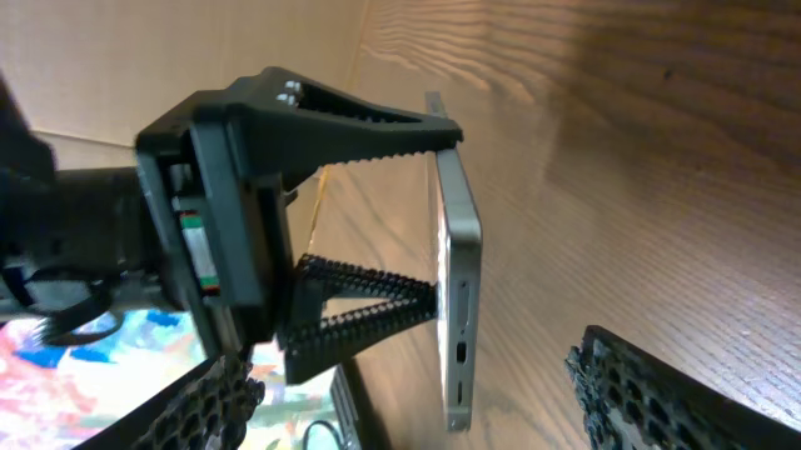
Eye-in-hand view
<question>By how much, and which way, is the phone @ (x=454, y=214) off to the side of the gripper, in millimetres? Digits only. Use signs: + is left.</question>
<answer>-15</answer>
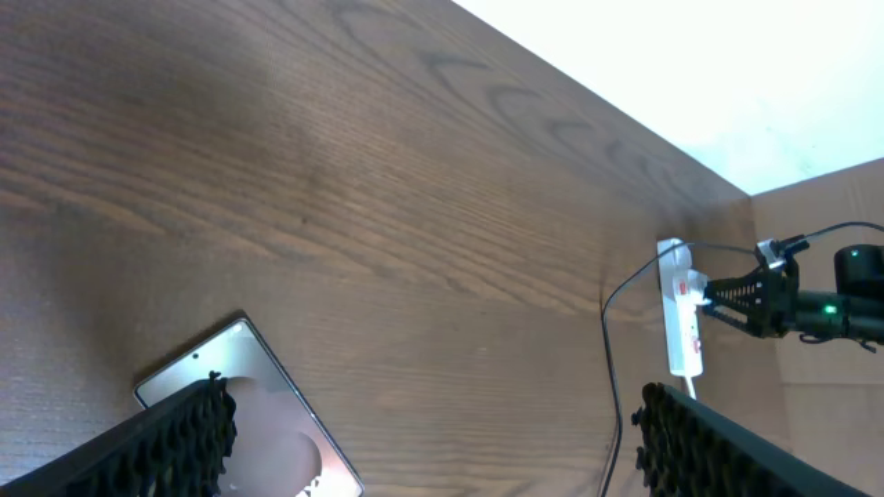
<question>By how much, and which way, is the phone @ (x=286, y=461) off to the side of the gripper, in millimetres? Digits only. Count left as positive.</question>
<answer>112</answer>
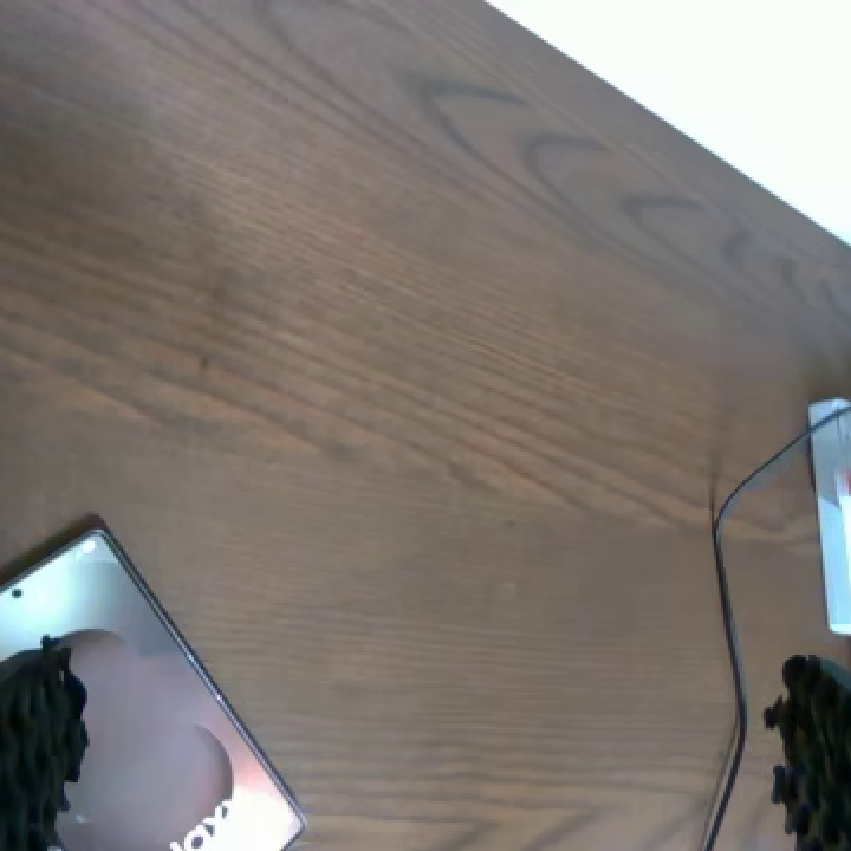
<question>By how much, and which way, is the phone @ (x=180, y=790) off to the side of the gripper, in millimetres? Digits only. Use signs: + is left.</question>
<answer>109</answer>
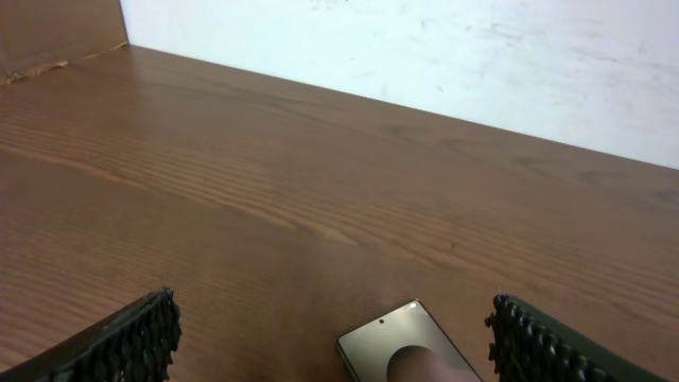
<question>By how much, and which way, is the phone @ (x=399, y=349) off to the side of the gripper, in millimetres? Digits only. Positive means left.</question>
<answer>-41</answer>
